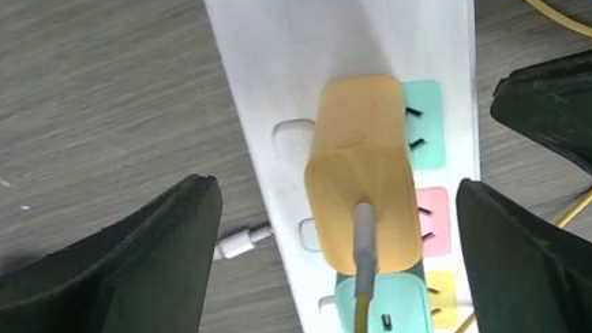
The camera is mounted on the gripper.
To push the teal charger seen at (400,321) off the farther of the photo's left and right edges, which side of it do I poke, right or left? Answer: right
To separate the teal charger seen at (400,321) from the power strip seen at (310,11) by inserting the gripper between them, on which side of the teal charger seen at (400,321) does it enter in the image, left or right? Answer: left
